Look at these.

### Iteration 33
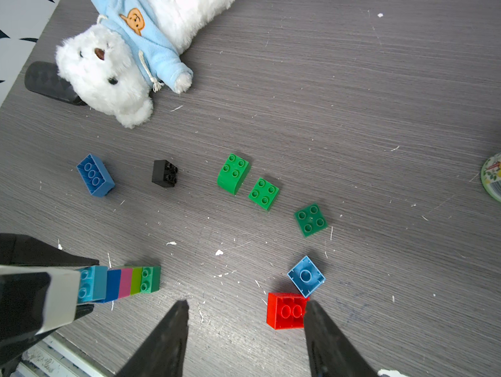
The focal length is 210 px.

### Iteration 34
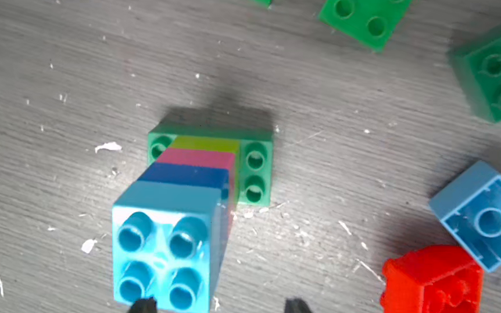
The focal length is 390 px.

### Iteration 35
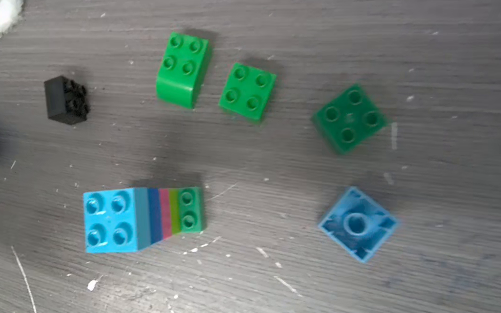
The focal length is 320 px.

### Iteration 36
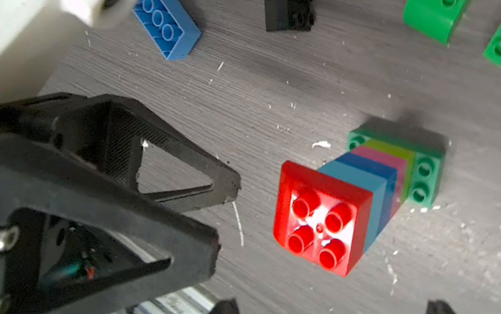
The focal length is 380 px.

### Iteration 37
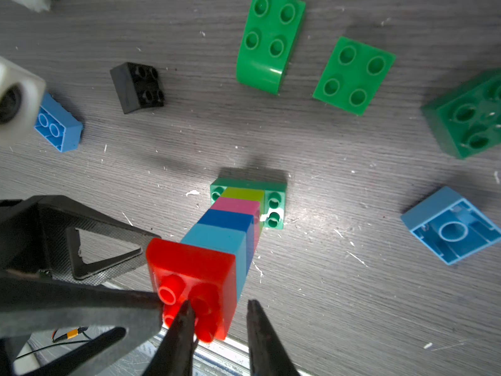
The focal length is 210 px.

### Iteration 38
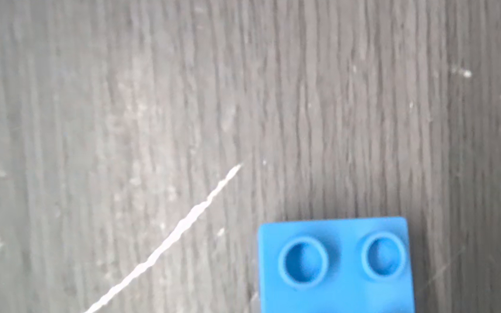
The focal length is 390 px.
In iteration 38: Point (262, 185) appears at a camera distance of 102 mm.
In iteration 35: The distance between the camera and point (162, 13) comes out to 267 mm.
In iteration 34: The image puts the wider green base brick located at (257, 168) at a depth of 192 mm.
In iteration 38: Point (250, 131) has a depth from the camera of 104 mm.
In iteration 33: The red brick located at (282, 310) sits 238 mm from the camera.
